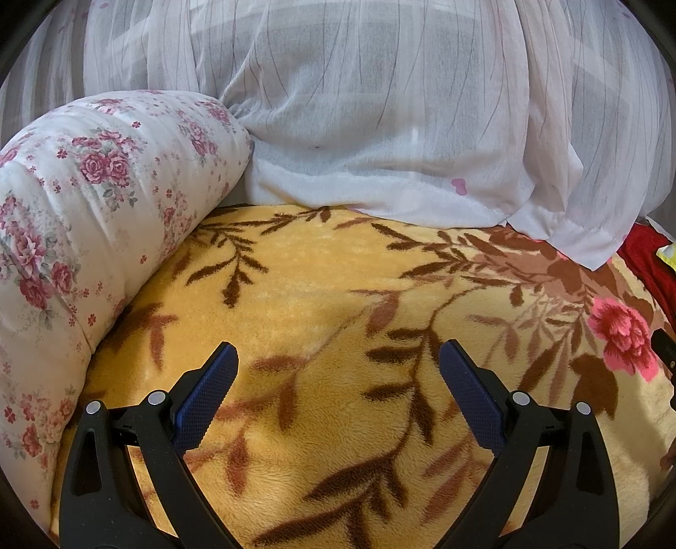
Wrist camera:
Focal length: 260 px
[INFO] yellow plush blanket position in the image: (320,291)
[INFO] point (205,323) z distance from camera: 0.223m.
[INFO] depth reading for point (463,87): 0.296m.
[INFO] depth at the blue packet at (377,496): Not found.
